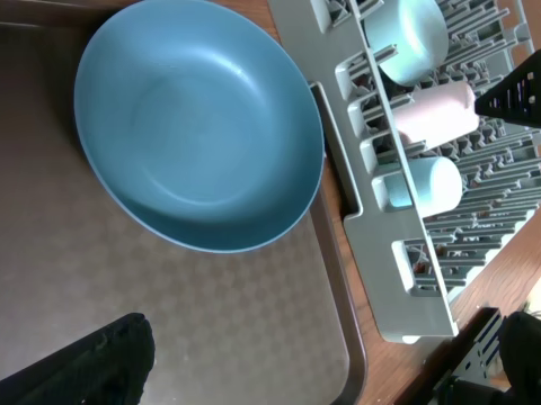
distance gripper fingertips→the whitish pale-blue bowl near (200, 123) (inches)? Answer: 10.7 in.
